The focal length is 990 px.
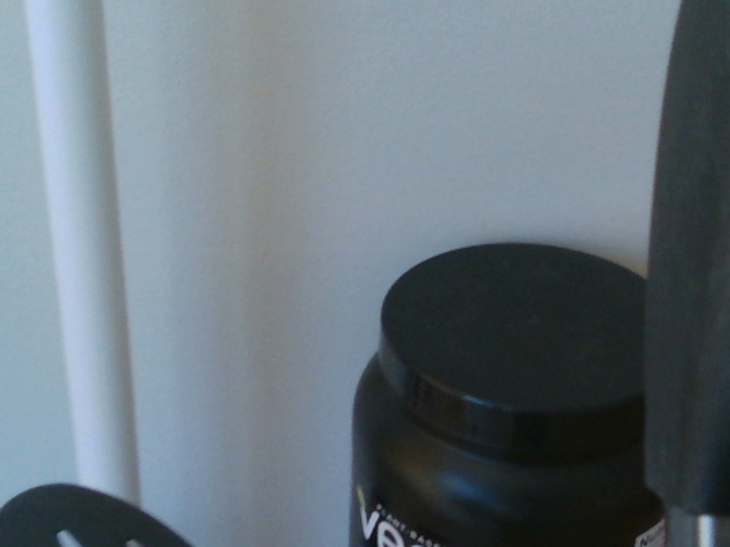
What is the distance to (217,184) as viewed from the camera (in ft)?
1.291

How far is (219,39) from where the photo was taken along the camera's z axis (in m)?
0.363

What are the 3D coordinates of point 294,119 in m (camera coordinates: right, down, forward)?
(-0.027, -0.059, 0.381)

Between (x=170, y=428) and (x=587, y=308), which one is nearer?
(x=587, y=308)

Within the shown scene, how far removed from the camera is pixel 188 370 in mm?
440

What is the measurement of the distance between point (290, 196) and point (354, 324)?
0.068 meters

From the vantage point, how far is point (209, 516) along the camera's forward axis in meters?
0.486

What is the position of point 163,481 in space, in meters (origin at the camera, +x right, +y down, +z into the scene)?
(-0.094, 0.098, 0.473)

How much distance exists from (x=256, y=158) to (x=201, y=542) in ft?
0.692

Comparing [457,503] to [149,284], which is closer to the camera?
[457,503]

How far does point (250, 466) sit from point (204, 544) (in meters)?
0.056

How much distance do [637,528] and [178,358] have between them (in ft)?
0.682

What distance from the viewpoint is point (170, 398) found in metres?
0.447

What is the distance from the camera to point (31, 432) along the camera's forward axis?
458mm

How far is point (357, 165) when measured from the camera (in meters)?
0.391

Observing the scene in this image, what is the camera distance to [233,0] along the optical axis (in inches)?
14.00

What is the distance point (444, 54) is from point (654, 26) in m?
0.080

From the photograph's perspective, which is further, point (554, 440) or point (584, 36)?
point (584, 36)

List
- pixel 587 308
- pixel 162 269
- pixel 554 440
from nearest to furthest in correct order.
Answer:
pixel 554 440
pixel 587 308
pixel 162 269

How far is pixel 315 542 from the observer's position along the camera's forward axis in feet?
1.639

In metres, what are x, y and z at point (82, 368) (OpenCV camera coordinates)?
(-0.097, 0.033, 0.349)

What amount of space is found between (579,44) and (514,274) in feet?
0.296

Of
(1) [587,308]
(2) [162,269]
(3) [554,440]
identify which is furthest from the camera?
(2) [162,269]
